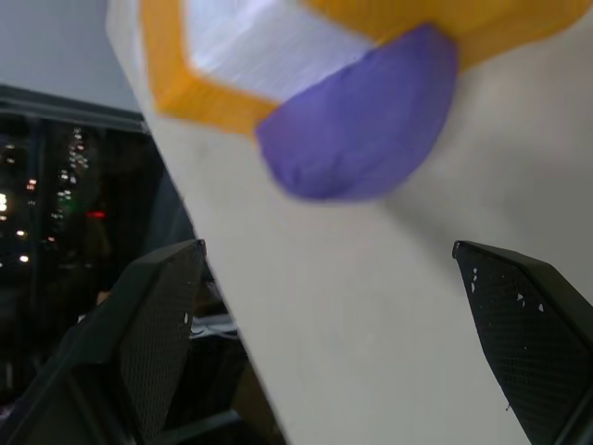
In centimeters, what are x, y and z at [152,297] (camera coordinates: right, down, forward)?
(-2.7, 1.4, 6.8)

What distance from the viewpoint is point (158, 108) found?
0.560 ft

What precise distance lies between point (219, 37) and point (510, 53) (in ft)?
0.342

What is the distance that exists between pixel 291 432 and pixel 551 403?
0.673 ft

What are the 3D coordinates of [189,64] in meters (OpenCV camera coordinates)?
(-0.042, -0.063, 0.143)

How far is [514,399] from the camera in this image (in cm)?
7.5

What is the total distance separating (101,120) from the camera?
845 mm

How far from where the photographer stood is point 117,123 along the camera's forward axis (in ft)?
2.828

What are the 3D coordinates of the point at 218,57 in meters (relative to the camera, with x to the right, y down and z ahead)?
(-0.029, -0.062, 0.135)

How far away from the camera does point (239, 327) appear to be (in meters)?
0.279

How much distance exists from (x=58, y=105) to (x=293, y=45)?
2.841ft

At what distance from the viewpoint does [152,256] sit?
8.1cm

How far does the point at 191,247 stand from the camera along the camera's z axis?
91mm

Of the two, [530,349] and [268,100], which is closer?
[530,349]

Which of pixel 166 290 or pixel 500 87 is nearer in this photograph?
pixel 166 290

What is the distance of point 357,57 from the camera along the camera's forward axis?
0.134 metres

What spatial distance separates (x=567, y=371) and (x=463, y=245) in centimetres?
4.2

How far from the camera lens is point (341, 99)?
13.8cm

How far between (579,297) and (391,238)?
10.3 centimetres

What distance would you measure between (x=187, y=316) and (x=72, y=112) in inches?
35.86

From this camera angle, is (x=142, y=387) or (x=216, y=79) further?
(x=216, y=79)
